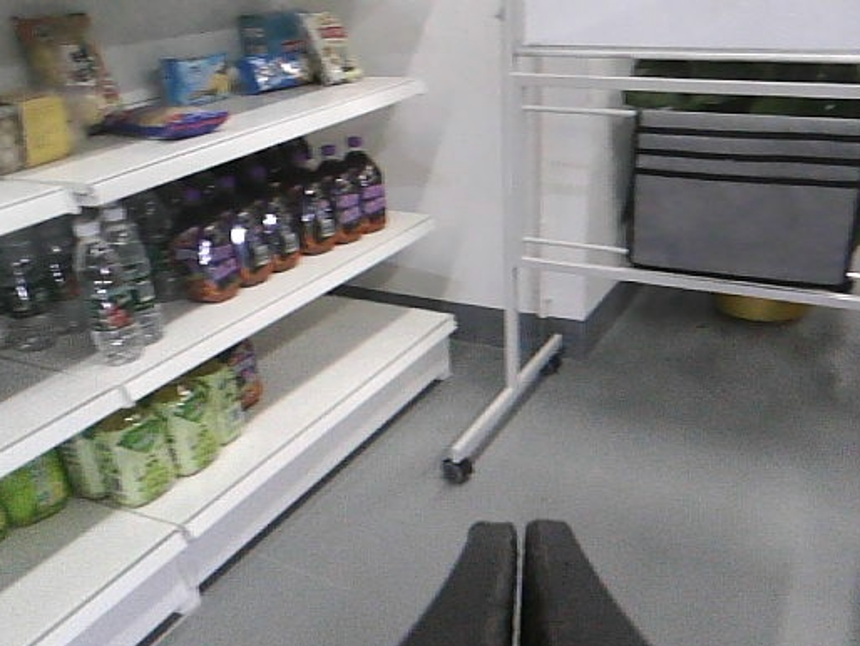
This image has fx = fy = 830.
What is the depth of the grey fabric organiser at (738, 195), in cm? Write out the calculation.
Physical span ≈ 39.0 cm
Edge pixels: (634, 188), (858, 204)
Span in the image = √((858 − 634)² + (204 − 188)²) = 225 px
Depth = focal length × physical span ÷ span in the image = 830 × 39.0 ÷ 225 = 143.9 cm
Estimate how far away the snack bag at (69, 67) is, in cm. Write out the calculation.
Physical span ≈ 10.8 cm
Edge pixels: (35, 81), (99, 56)
Span in the image = √((99 − 35)² + (81 − 56)²) = 69 px
Depth = focal length × physical span ÷ span in the image = 830 × 10.8 ÷ 69 = 129.9 cm
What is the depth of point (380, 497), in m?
1.678
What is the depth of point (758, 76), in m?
1.482
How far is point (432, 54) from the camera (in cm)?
198.5
